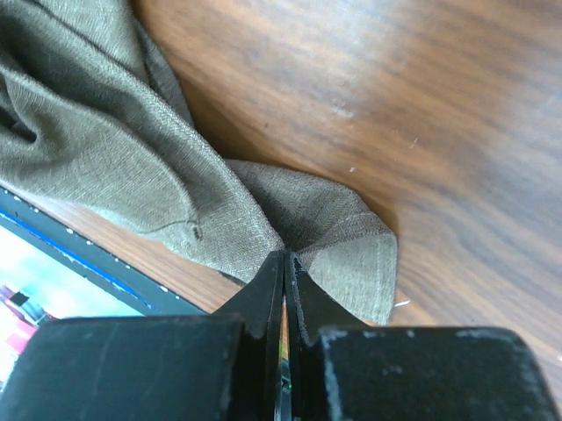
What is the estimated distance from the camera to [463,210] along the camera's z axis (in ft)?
0.432

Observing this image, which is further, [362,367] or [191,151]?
[191,151]

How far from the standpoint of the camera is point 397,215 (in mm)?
148

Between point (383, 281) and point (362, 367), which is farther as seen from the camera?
point (383, 281)

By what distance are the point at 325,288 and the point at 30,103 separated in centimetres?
17.1

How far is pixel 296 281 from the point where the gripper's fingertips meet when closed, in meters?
0.044

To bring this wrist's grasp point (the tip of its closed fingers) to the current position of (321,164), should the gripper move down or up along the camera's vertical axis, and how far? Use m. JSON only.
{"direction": "up", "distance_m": 0.040}

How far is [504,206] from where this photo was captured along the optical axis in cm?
12.3

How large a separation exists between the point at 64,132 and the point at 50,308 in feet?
2.353

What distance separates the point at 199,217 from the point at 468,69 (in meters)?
0.129

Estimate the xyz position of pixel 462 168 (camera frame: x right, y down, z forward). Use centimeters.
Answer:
(6.1, -1.7, 12.0)

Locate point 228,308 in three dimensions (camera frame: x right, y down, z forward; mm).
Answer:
(-15, 23, 85)

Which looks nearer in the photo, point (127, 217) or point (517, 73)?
point (517, 73)

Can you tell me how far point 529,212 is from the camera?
0.395 ft

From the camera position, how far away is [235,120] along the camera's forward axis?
0.494ft

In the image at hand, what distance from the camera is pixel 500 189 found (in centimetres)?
11.9

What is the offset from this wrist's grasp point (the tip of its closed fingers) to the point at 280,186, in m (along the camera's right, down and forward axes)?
(-0.002, -0.031, 0.007)

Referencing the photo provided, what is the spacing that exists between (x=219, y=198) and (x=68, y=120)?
0.256 ft

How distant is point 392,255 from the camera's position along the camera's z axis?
0.162 meters

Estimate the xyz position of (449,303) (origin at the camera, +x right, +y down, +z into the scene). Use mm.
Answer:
(81, 44, 173)

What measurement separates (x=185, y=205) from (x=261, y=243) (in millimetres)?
42

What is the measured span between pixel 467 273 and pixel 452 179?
5.2cm

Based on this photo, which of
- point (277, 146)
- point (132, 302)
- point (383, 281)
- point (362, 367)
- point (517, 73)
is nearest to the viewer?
point (362, 367)

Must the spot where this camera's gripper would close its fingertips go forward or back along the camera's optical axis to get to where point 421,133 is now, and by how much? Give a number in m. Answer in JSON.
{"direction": "back", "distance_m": 0.031}

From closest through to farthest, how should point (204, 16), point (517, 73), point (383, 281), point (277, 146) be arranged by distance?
point (517, 73) < point (204, 16) < point (277, 146) < point (383, 281)

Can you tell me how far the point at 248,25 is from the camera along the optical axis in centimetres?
11.8

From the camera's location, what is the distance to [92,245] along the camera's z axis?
13.63 inches
